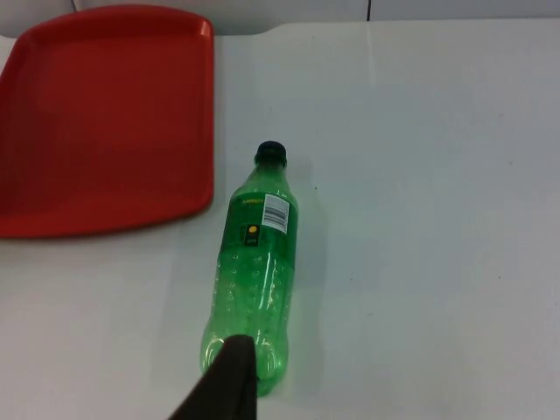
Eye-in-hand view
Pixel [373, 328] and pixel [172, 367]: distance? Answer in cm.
16.1 cm.
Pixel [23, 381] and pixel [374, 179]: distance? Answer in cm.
35.7 cm.
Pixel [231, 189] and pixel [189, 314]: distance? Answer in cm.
14.5 cm.
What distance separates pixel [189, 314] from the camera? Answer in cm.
44.5 cm.
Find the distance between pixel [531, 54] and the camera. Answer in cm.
65.8 cm.
